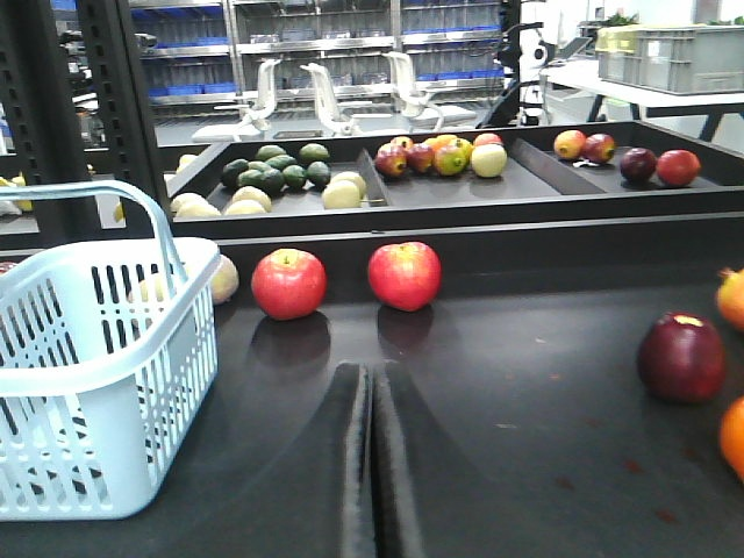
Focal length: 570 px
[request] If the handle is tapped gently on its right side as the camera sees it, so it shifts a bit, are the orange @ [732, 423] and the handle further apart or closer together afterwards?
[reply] further apart
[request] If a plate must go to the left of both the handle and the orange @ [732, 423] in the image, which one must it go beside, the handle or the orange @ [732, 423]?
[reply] the handle
